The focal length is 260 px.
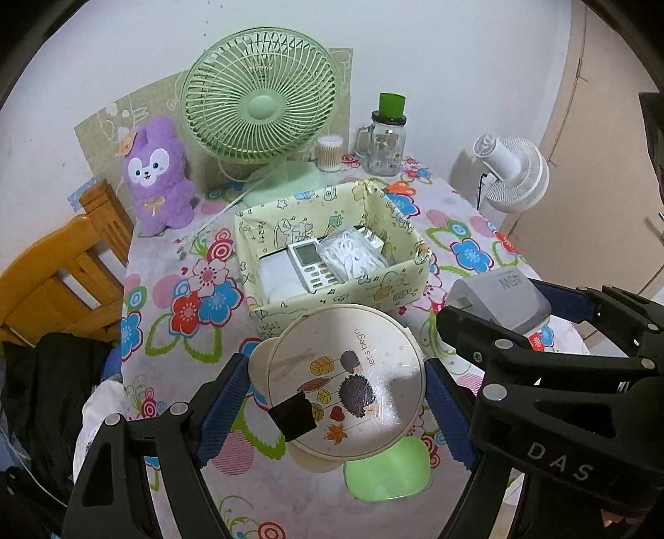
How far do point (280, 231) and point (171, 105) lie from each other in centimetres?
36.0

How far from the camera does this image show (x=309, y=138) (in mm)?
337

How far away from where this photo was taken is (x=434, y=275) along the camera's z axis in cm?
36.7

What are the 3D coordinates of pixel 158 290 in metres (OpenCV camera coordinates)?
(-0.286, 0.002, 0.344)

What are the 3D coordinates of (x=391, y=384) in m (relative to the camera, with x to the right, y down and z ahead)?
(0.026, 0.043, 0.107)

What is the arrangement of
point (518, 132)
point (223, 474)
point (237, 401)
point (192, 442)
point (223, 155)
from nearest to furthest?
point (192, 442), point (237, 401), point (223, 474), point (223, 155), point (518, 132)

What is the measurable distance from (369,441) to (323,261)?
0.247 meters

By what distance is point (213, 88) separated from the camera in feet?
0.680

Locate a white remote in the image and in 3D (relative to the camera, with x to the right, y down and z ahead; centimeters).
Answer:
(309,265), at (-3.3, -3.1, 33.5)

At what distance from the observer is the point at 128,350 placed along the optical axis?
0.282 m

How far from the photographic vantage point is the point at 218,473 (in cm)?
20.8

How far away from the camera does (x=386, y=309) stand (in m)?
0.312

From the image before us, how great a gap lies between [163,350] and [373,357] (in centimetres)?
31.5

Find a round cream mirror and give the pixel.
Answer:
[347,379]

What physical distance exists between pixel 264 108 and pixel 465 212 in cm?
42.4

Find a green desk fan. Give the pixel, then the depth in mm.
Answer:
[259, 104], 241 mm

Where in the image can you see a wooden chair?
[54,274]

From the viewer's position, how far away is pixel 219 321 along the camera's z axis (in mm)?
318

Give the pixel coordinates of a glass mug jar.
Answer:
(386, 141)

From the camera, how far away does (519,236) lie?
1168mm

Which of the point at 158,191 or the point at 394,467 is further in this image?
the point at 158,191

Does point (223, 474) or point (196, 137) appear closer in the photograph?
point (223, 474)

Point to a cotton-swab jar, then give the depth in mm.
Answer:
(330, 154), 494 mm
